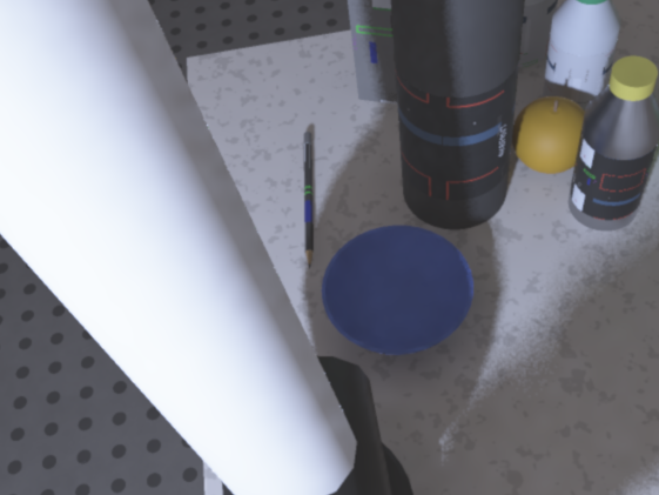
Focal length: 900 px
How far is point (x=154, y=54) located from point (x=127, y=392) in centimeters? Answer in a sentence.
From point (x=154, y=54) to point (x=127, y=392) it is 136.7 cm.
How far away from the viewer does the bowl @ (x=397, y=289) sit in centimeters? Answer in a sentence.
The depth of the bowl @ (x=397, y=289) is 70.9 cm.
Is the pencil @ (x=308, y=198) or the bottle @ (x=617, y=147) the nearer one? Answer in a sentence.
Checking the pencil @ (x=308, y=198) against the bottle @ (x=617, y=147), the one with less depth is the bottle.
Find the distance between point (x=48, y=2) and the camera. [centimeters] Answer in a sentence.
Point (x=48, y=2) lies at roughly 20.3 cm from the camera.
Who is nearer to the camera, point (x=127, y=392) or point (x=154, y=54)? Answer in a sentence.
Between point (x=154, y=54) and point (x=127, y=392), the nearer to the camera turns out to be point (x=154, y=54).
Give the depth of point (x=358, y=199) relative to the camera. [centimeters] Answer in a sentence.
Point (x=358, y=199) sits 77.0 cm from the camera.
Point (x=459, y=392) is how far from the camera in centimeters? Answer in a sentence.
The distance from the camera to point (x=459, y=392) is 65.9 cm.
which is nearer, point (x=141, y=359) or point (x=592, y=68)
Answer in a sentence.
Weighing point (x=141, y=359) against point (x=592, y=68) for camera distance, the nearer is point (x=141, y=359).
